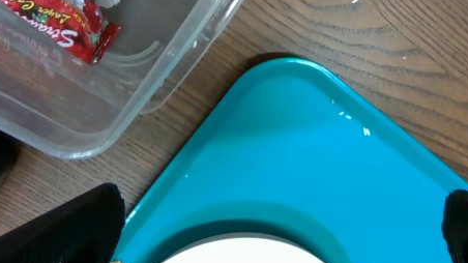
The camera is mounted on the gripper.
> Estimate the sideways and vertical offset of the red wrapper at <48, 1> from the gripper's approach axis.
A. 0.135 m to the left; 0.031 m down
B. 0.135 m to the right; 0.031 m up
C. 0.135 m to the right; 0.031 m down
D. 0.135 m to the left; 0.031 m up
D
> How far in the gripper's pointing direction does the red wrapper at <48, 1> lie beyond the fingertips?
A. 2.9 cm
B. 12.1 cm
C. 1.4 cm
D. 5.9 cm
B
